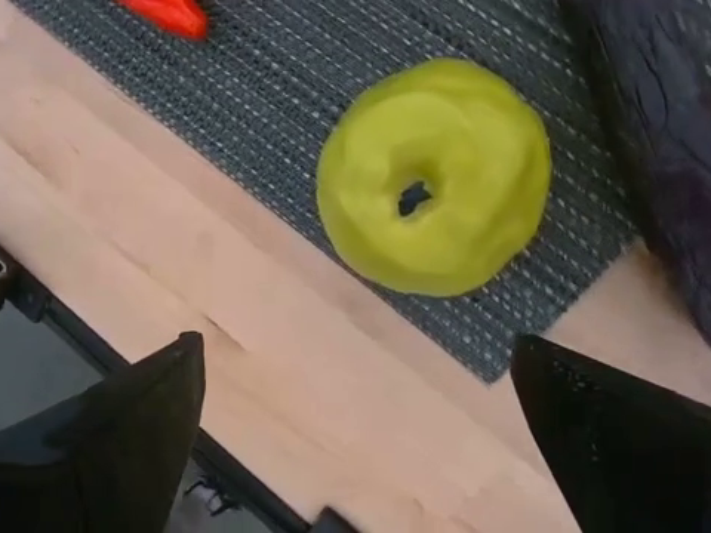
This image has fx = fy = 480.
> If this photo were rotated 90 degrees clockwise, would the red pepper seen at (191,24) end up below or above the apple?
above
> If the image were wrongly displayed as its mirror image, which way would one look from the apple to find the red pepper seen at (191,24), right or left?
right
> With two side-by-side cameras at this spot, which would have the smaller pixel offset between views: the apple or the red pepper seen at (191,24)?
the red pepper
